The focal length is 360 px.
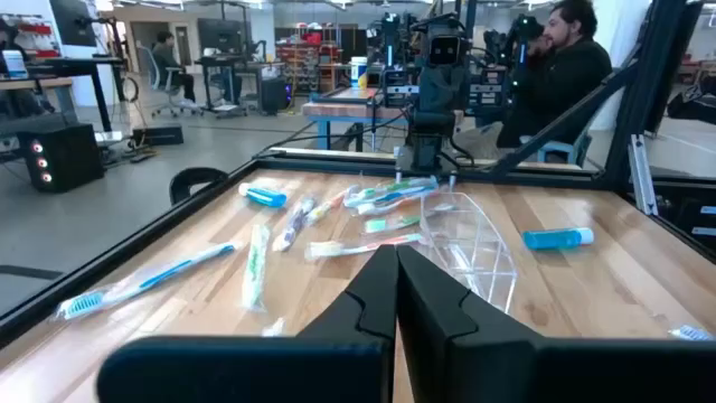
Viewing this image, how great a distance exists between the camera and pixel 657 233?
51.6cm

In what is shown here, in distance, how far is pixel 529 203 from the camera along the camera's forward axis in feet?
1.987

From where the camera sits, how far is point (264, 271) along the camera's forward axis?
1.355 feet

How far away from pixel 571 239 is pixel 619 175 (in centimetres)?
31.0

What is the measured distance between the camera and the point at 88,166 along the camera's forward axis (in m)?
2.872

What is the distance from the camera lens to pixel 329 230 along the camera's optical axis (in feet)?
1.657

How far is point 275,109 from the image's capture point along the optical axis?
4243 millimetres

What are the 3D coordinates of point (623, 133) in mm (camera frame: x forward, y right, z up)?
(651, 479, 129)

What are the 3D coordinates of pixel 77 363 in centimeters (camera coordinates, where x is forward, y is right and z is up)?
(28.9, -22.8, -12.8)

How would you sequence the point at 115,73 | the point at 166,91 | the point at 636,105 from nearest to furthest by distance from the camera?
the point at 636,105 → the point at 115,73 → the point at 166,91

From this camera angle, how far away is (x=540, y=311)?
1.189 ft

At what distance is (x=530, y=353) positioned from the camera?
0.035 metres

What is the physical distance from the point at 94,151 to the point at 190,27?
1.880 metres

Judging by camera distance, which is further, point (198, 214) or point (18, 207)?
point (18, 207)

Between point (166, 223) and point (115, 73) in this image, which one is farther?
point (115, 73)

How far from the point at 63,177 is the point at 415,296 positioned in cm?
344.6

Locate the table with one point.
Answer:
[336,293]

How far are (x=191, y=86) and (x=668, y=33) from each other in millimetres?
4422
